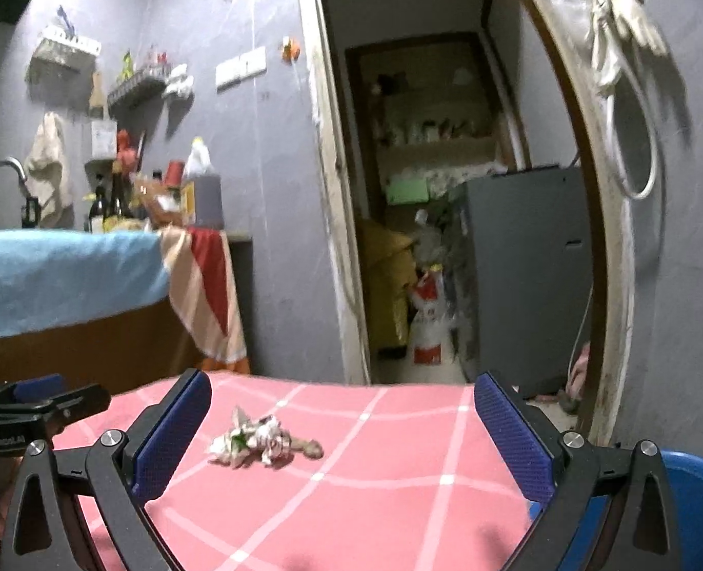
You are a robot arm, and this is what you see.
**Give me the range from the camera to the surface at <332, 138>. Round it. Tell me briefly.**
Roughly 28 in.

**Given the surface at <119, 207> and the surface at <433, 537>, return the one closer to the camera. Tell me briefly.**
Going with the surface at <433, 537>.

**what is distance of the surface at <100, 301> to the camera
Round it. Tell me briefly.**
13 in or so.

